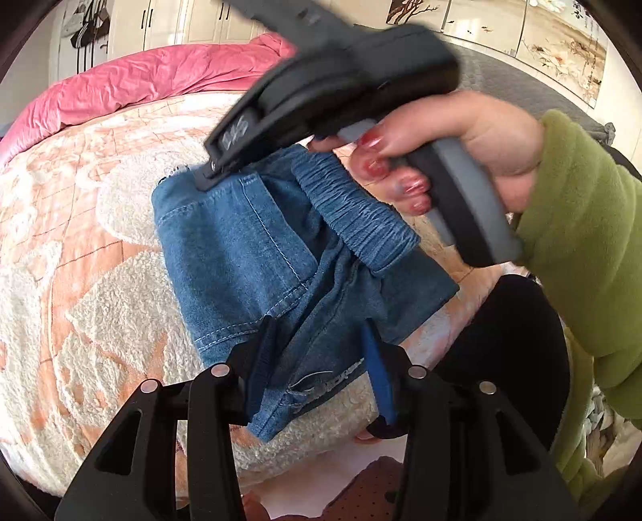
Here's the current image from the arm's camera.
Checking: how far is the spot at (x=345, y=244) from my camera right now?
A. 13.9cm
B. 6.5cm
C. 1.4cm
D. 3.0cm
A
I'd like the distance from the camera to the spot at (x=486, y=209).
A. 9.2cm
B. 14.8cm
A
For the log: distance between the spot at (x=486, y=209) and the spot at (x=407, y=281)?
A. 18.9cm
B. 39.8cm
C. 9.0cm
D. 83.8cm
C
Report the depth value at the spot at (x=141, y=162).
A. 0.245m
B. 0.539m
A
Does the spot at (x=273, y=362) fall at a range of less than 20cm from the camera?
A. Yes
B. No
A
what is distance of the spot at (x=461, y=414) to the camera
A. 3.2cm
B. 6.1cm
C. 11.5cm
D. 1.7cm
B
